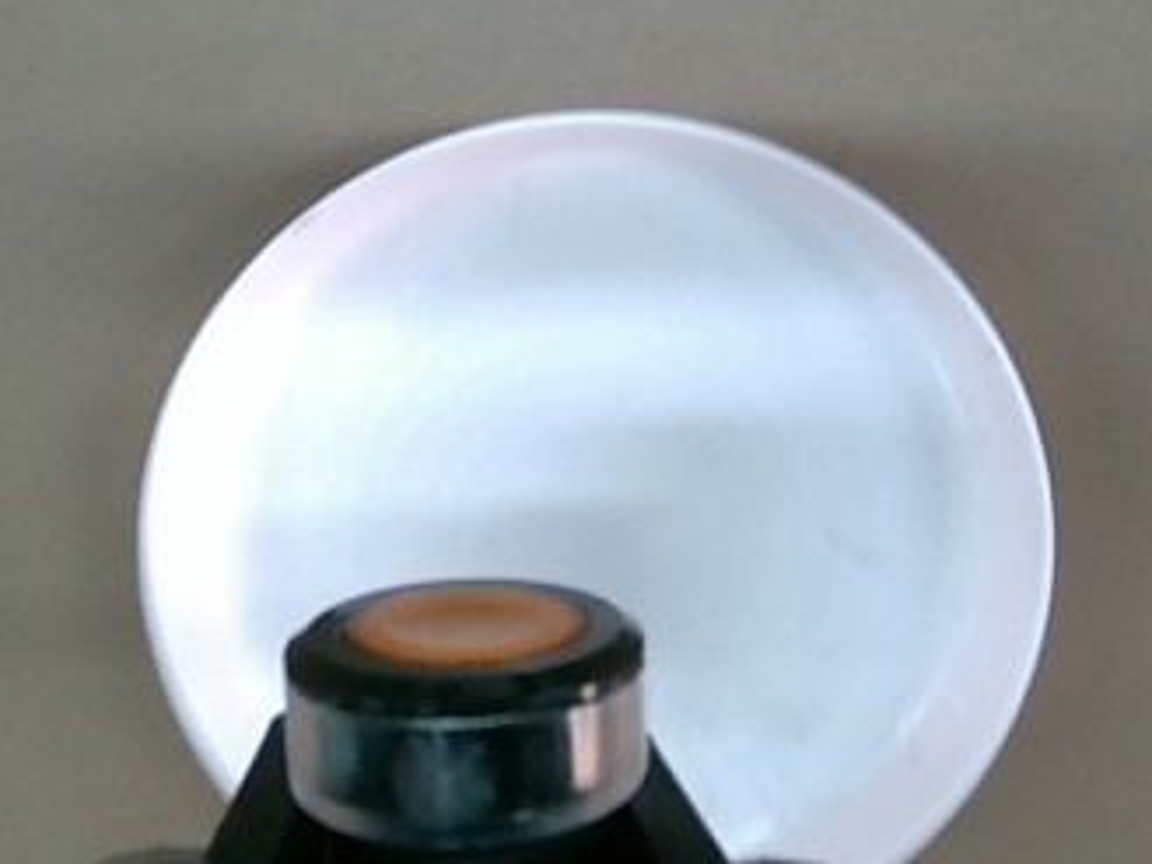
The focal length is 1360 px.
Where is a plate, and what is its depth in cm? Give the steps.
Position in the image: (635, 358)
Opposite edges: (161, 411), (1051, 543)
Apparent size = √((1051 − 161)² + (543 − 411)²) = 900 px
True size ≈ 18.3 cm
Depth = focal length × true size ÷ apparent size = 1360 × 18.3 ÷ 900 = 27.7 cm
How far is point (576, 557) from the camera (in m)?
0.29
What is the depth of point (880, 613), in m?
0.29
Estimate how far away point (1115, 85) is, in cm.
27.1
